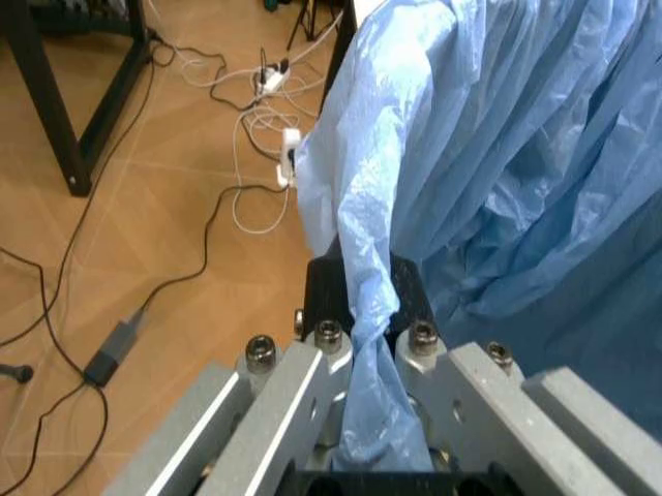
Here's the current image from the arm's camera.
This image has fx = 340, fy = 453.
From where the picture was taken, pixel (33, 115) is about 125.3 cm away.
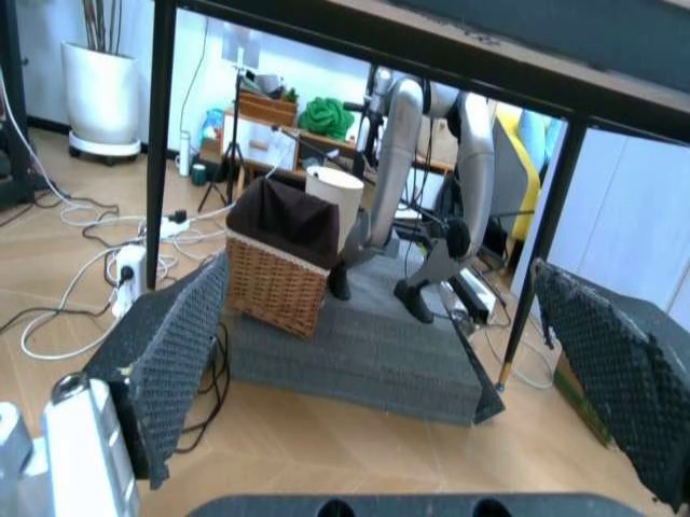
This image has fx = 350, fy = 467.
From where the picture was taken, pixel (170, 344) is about 8.1 cm away.
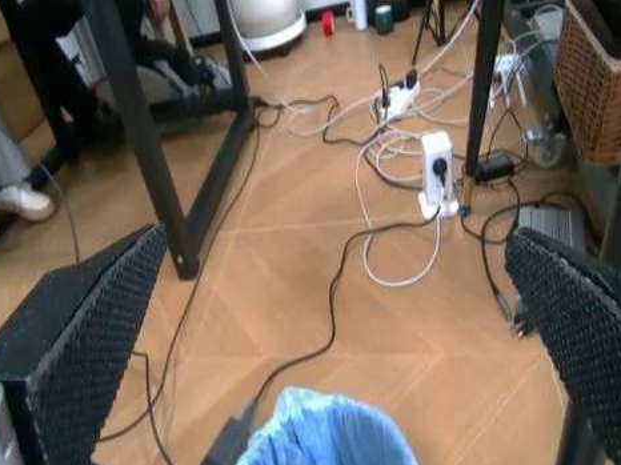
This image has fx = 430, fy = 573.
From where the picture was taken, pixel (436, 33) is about 190.3 cm away.
